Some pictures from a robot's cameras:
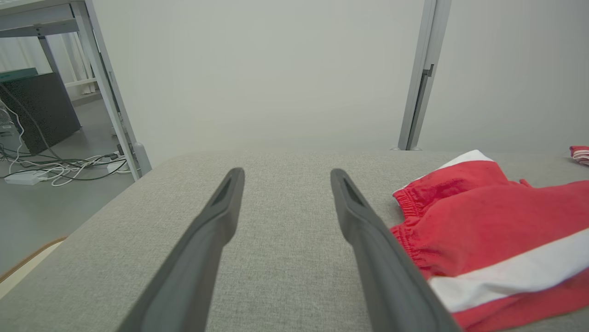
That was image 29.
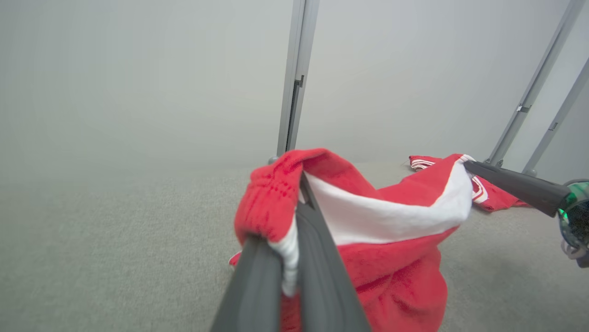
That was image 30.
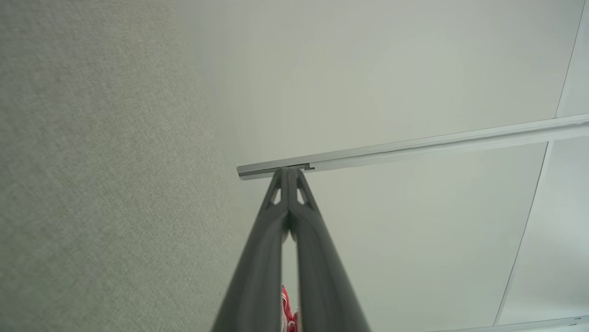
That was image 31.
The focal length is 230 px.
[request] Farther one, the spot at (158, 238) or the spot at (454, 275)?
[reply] The spot at (454, 275)
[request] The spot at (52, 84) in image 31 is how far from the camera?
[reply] About 140 millimeters
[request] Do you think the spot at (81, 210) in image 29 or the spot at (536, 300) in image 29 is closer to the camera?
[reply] The spot at (536, 300) in image 29
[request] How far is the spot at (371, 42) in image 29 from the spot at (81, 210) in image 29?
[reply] About 1353 millimeters
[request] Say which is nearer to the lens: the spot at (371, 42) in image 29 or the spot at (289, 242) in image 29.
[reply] The spot at (289, 242) in image 29
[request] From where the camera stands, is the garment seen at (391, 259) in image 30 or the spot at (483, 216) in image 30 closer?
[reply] The garment seen at (391, 259) in image 30
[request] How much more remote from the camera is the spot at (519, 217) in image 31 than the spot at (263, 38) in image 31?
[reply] About 197 millimeters
